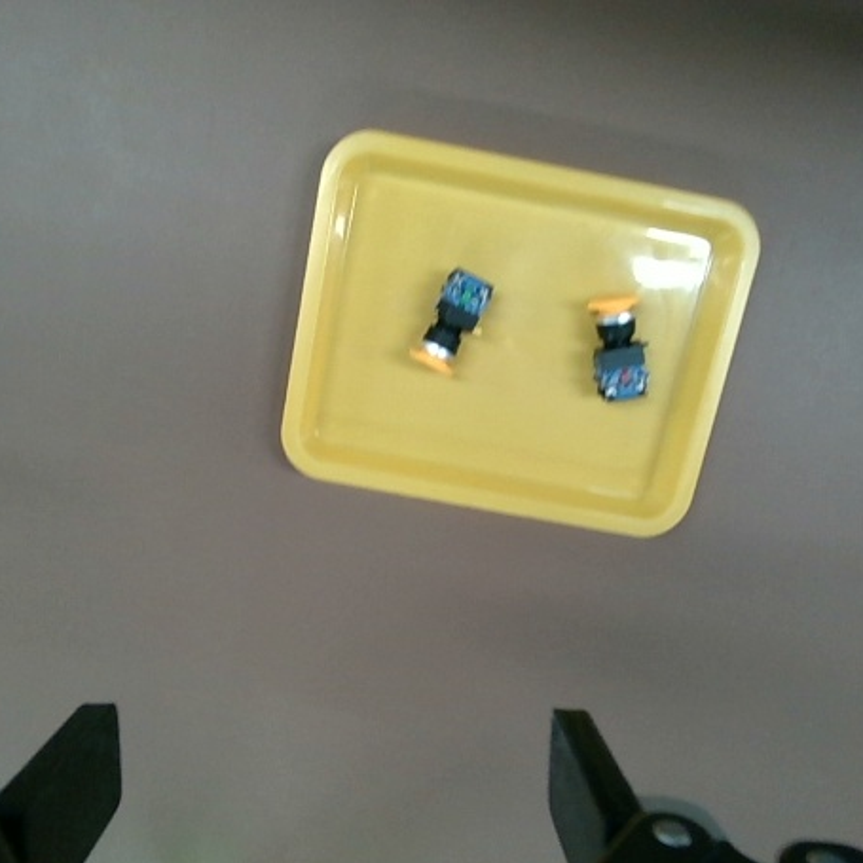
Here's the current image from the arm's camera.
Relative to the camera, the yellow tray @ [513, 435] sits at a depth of 61 centimetres.
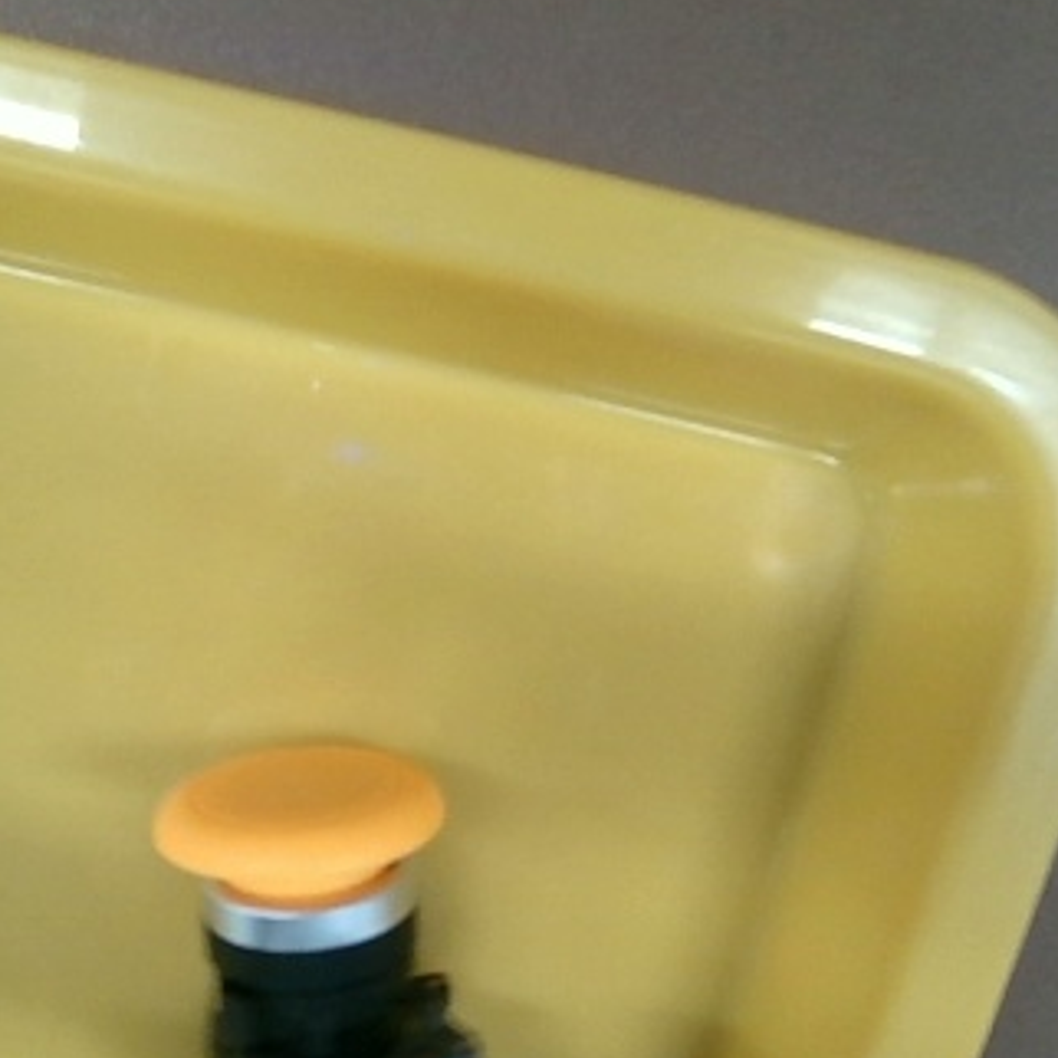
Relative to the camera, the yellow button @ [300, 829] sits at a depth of 17 centimetres.
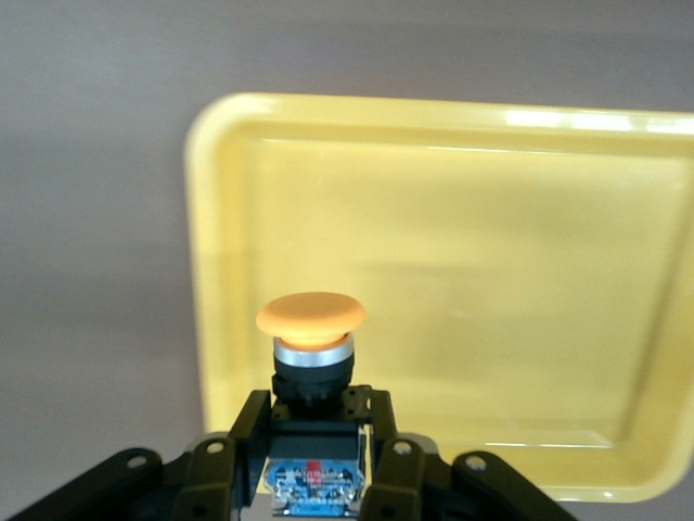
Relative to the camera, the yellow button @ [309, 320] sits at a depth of 15 centimetres.
